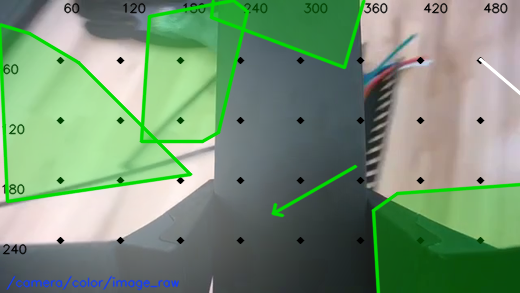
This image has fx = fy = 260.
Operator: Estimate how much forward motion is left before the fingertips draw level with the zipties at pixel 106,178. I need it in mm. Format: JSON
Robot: {"estimate_mm": 145}
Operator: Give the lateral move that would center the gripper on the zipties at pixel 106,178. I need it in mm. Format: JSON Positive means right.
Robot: {"right_mm": -170}
